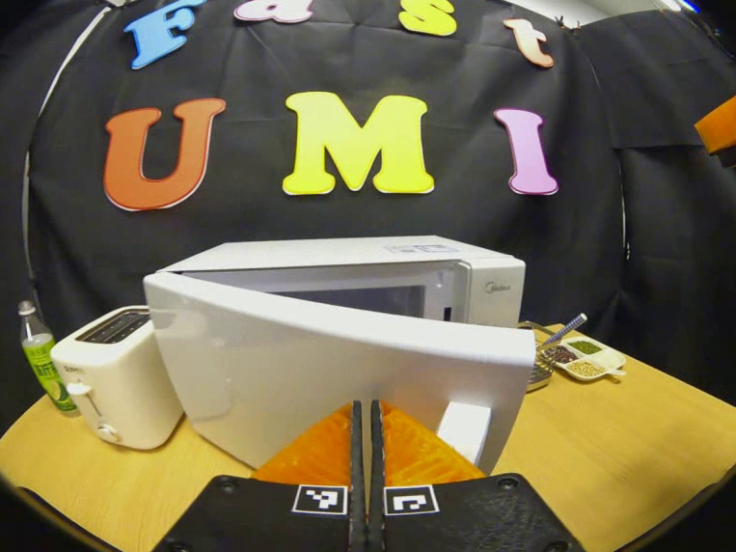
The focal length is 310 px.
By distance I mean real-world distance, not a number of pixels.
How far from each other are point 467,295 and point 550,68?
990 millimetres

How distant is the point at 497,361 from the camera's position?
11.9cm

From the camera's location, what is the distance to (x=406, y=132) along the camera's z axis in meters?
0.643

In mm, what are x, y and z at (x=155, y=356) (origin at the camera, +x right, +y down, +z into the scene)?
(-261, 113, 302)

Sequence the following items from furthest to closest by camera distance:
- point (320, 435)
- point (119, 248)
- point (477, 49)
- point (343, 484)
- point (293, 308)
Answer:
point (477, 49), point (119, 248), point (293, 308), point (320, 435), point (343, 484)

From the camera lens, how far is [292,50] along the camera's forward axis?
0.537 m

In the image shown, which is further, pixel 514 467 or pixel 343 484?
pixel 514 467

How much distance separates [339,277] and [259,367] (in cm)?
13.4

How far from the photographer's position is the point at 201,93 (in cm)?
50.3

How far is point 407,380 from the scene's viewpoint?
0.137 metres

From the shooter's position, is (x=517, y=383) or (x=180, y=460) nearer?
(x=517, y=383)

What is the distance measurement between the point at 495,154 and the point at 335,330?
727 millimetres

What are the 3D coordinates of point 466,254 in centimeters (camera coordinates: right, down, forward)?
(11.0, -2.7, 33.1)

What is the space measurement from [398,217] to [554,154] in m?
0.513

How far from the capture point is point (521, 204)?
703 millimetres

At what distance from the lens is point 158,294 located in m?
0.207

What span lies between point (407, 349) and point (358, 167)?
59.2 cm

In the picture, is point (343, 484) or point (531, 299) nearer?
point (343, 484)

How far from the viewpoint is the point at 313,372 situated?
15.7 centimetres

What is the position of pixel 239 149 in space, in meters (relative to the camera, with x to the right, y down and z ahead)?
(-0.274, -0.303, 0.562)

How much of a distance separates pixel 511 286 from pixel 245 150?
58.2 centimetres

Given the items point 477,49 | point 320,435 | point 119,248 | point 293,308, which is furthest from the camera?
point 477,49

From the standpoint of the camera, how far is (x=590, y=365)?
44.7 cm
